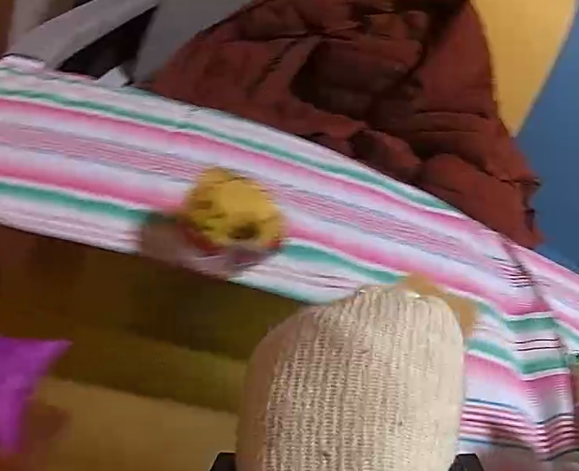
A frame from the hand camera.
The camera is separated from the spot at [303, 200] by 15.1 inches.
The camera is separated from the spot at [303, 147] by 17.9 inches.
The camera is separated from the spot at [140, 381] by 8.6 inches.
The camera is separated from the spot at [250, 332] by 9.1 inches.
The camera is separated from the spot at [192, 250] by 10.0 inches.
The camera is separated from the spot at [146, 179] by 13.4 inches.
